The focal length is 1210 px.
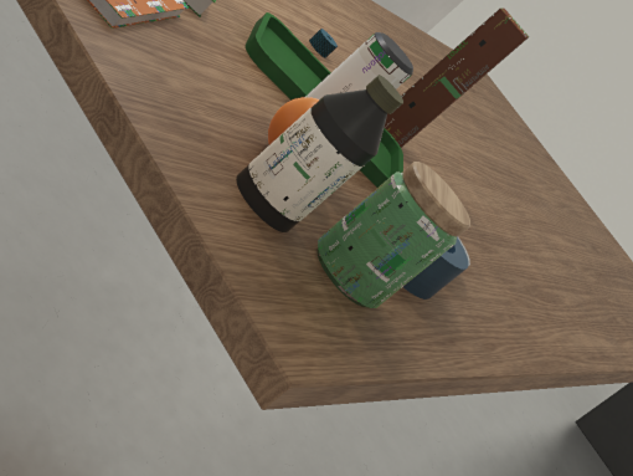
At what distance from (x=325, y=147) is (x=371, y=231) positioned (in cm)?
8.5

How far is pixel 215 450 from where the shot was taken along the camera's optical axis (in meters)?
2.193

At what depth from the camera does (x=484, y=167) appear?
6.003ft

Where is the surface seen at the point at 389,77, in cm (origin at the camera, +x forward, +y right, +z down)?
(113.5, 6.8, -15.0)

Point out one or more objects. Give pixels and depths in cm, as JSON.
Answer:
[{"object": "box", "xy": [454, 75], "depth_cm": 144.0}, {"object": "gear", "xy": [323, 44], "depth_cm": 149.6}, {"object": "jar", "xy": [392, 235], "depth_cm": 98.5}]

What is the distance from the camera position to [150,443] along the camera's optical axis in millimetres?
2047

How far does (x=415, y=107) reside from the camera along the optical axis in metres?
1.460

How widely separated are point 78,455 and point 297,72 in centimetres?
81.2

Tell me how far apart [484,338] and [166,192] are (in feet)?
1.557

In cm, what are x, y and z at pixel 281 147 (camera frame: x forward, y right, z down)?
(97.4, -2.8, -7.3)

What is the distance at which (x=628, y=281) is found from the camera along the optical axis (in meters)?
2.138

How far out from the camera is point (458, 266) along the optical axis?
1.155 m

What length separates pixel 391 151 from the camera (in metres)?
1.431

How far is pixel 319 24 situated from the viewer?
1.614m
